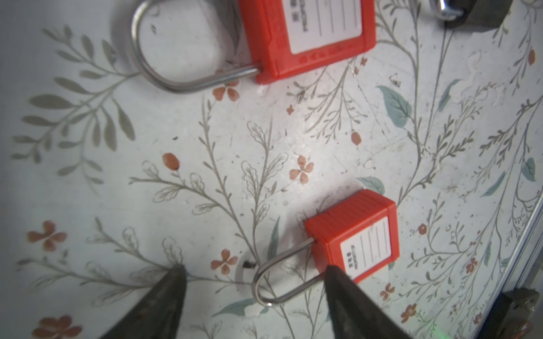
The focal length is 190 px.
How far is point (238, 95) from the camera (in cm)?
8.4
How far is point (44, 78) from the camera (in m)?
0.065
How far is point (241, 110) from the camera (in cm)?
8.6
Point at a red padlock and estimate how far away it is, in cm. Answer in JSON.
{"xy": [353, 240], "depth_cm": 9.9}
